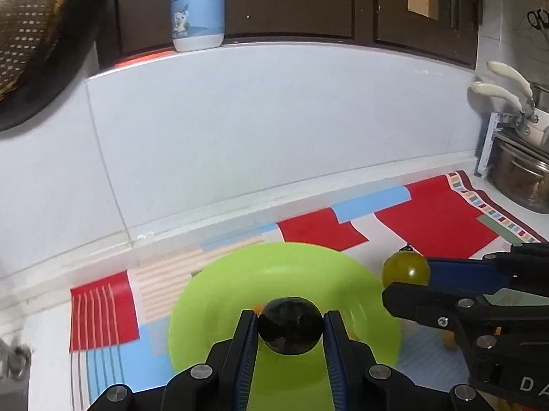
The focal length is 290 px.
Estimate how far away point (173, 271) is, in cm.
31.8
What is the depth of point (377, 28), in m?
0.352
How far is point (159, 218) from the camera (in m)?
0.319
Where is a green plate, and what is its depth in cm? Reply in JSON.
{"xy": [289, 397], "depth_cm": 20.7}
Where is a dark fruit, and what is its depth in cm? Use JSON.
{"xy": [289, 323], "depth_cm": 11.0}
